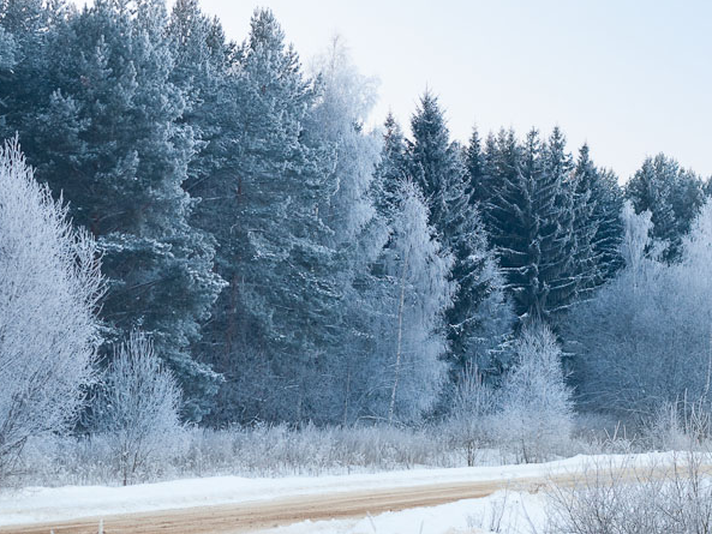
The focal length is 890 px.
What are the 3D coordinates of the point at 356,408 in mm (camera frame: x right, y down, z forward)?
(-19, 5993, 37863)

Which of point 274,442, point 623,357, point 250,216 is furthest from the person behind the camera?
point 623,357

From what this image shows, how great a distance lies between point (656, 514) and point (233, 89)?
2997cm

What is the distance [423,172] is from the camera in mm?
42479

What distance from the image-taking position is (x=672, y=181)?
6468 centimetres

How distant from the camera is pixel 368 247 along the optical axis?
1528 inches

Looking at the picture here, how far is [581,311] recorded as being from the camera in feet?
164

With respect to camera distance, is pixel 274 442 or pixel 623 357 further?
pixel 623 357

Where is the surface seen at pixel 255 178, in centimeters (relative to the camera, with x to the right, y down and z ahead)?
(-404, -356, 3517)

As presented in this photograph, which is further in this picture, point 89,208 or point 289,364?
point 289,364

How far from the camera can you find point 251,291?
115 ft

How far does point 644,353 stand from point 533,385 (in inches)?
592

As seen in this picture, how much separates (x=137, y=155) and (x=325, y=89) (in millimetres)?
14671

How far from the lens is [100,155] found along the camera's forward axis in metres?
28.3

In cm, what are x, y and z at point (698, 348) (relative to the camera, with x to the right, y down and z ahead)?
(1734, 412, 4636)

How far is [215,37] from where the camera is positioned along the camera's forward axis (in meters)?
50.2

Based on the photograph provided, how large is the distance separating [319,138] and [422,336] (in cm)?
962

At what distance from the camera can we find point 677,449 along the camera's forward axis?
39.7 ft

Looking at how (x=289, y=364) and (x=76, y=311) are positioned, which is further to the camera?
(x=289, y=364)

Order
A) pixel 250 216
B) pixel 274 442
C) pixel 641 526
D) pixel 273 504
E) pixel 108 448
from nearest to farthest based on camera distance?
pixel 641 526 → pixel 273 504 → pixel 108 448 → pixel 274 442 → pixel 250 216

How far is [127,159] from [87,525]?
1786cm

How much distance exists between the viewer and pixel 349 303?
3814 cm

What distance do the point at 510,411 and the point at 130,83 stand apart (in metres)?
17.8
